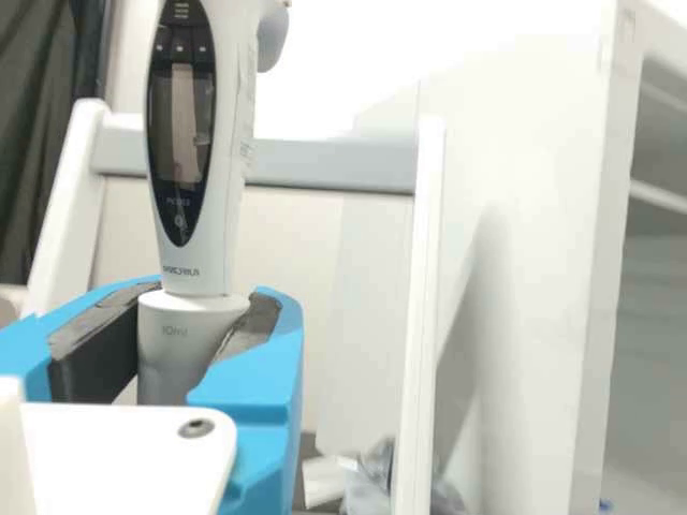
Q: Camera-to-spot at (619, 369) range? I need it in centimeters. Roughly is fine.
A: 57
Q: Camera-to-spot at (63, 117) range? I need it in centimeters. Roughly is fine.
A: 120
Q: Camera-to-spot at (121, 254) range? I need it in centimeters. Roughly is fine.
A: 122
Q: Camera-to-spot at (306, 210) range? I need it in centimeters. Roughly is fine.
A: 117
